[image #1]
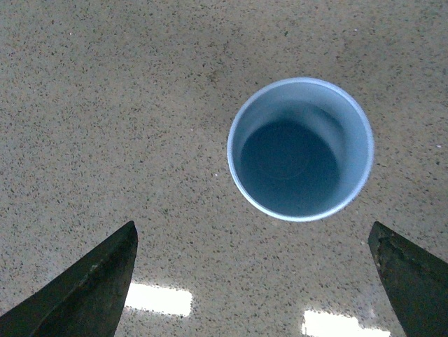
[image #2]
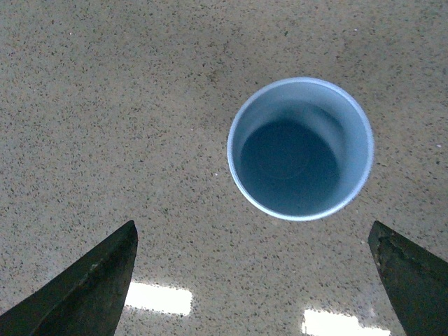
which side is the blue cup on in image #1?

Right

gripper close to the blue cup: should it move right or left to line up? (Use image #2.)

Right

